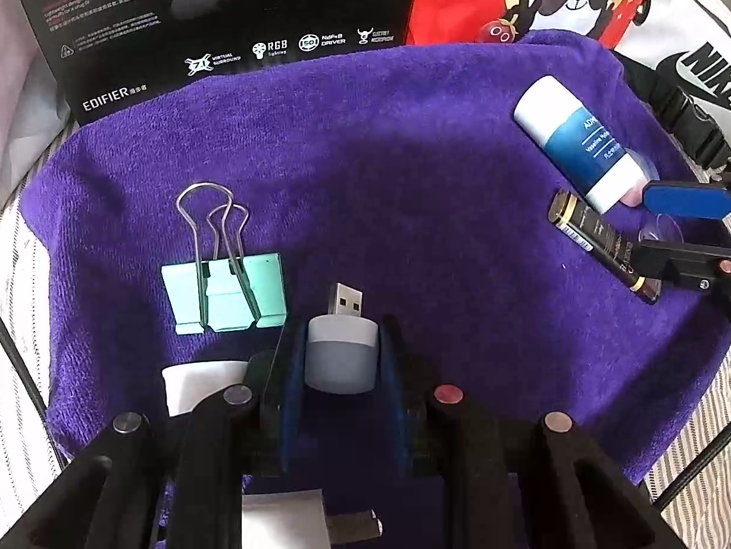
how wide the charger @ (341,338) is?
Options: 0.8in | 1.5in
0.8in
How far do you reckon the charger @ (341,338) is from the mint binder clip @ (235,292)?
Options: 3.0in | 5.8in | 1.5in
1.5in
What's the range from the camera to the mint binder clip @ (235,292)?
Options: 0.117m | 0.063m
0.117m
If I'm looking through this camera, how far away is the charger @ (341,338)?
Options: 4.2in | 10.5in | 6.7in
4.2in
